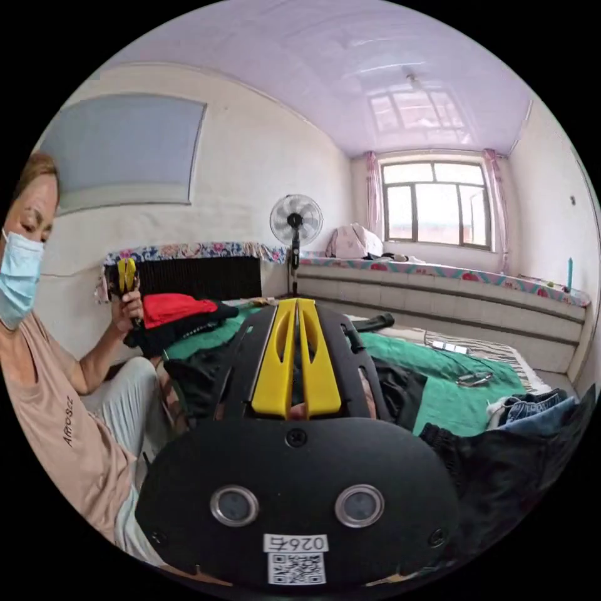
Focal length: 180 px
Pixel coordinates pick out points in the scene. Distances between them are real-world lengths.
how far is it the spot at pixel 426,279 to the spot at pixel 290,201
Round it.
138 cm
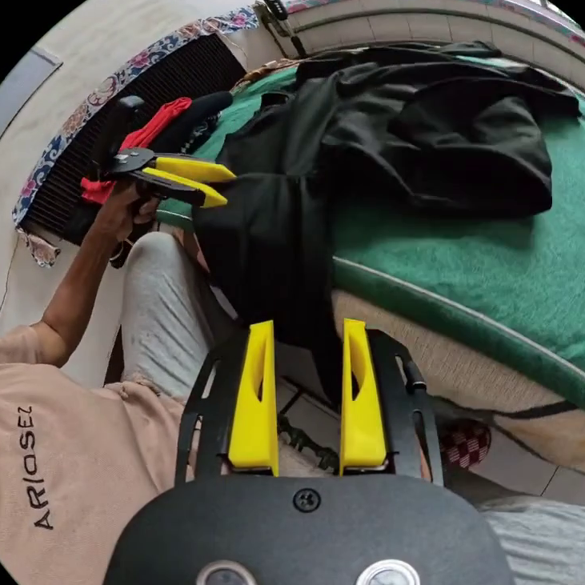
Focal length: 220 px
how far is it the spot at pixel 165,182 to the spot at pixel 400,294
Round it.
26 cm
